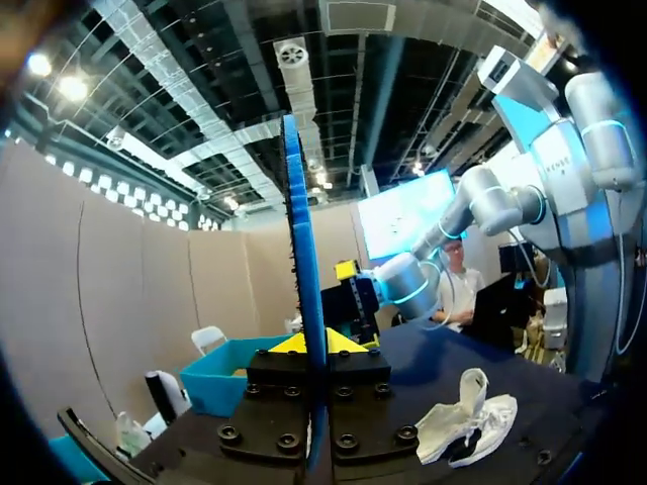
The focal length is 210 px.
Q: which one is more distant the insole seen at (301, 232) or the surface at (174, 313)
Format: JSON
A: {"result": "surface at (174, 313)"}
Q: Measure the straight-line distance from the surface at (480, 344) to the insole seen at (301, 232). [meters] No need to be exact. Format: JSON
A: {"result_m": 0.8}
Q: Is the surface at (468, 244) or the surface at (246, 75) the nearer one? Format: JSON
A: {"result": "surface at (468, 244)"}
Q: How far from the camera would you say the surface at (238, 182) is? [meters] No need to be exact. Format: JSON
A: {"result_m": 6.3}
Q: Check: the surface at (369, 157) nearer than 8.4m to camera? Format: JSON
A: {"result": true}
